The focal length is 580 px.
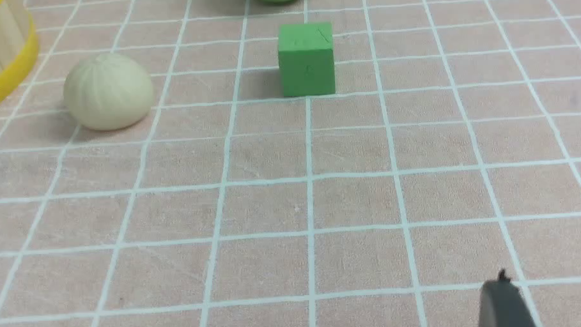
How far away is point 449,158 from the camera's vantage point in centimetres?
32.8

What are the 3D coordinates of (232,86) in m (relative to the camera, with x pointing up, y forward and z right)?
(0.053, 0.403, -0.039)

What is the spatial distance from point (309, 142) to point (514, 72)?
0.499 ft

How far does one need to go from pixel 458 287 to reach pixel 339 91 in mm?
171

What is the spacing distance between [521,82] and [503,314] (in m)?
0.318

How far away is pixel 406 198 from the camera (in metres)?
0.308

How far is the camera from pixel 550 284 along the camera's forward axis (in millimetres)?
258

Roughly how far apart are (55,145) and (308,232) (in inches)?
6.94

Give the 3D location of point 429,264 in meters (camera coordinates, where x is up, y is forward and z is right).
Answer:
(-0.049, 0.274, 0.067)

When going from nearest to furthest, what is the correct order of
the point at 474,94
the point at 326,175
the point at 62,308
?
the point at 62,308
the point at 326,175
the point at 474,94

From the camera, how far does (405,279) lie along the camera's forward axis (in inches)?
10.58

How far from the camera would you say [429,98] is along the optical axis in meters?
0.373

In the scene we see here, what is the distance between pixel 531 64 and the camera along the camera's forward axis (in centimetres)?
39.0

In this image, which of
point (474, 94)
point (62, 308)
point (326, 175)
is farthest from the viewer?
point (474, 94)

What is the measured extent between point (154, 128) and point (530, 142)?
23.0 cm

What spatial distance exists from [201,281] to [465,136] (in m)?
0.175

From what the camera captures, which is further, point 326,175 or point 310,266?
point 326,175

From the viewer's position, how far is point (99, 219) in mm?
319

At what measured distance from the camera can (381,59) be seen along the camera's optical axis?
1.353 feet

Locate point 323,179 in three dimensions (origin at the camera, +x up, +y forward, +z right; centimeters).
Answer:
(-0.9, 32.6, 1.9)

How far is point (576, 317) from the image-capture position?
0.799 ft

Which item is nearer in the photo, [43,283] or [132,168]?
[43,283]
